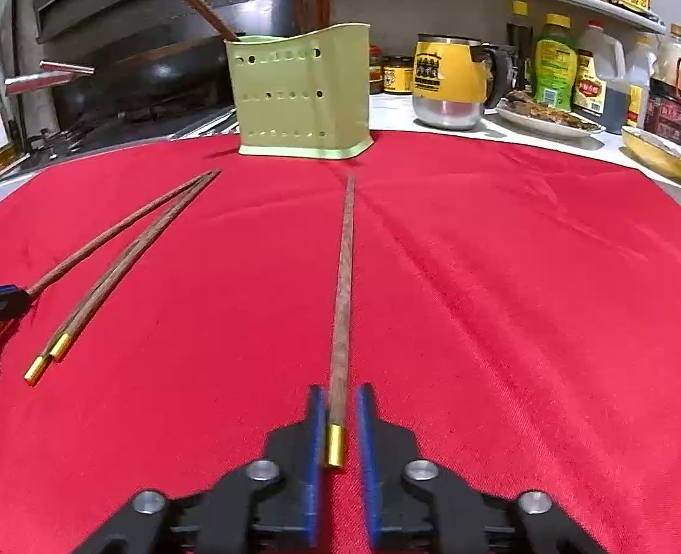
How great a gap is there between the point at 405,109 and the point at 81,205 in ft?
1.712

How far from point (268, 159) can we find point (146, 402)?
293mm

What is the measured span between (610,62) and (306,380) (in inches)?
34.31

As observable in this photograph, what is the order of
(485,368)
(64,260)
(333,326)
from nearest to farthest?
1. (485,368)
2. (333,326)
3. (64,260)

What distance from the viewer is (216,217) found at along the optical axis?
264mm

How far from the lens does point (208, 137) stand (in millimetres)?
478

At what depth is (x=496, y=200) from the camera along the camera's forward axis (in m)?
0.270

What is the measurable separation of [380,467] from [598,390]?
0.113 m

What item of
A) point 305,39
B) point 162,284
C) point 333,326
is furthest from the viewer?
point 305,39

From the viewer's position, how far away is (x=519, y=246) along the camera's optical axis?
0.216m

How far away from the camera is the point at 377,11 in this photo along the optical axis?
0.679 m

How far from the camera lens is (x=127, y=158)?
0.454 m

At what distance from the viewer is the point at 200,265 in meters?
0.211

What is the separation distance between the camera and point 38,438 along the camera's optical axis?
112 millimetres

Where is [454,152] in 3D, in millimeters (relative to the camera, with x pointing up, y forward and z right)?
(134, 367, 120)

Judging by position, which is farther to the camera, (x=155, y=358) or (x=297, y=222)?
(x=297, y=222)

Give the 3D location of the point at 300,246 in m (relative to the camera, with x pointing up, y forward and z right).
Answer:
(0.018, 0.222, -0.024)

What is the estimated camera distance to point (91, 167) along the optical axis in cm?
45.3

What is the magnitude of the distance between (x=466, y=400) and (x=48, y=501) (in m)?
0.171

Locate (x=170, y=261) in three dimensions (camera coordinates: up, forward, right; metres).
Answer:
(0.011, 0.218, -0.108)

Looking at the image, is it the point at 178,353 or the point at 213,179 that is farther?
the point at 213,179

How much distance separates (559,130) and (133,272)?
55.9cm

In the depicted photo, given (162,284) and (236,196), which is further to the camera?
(236,196)
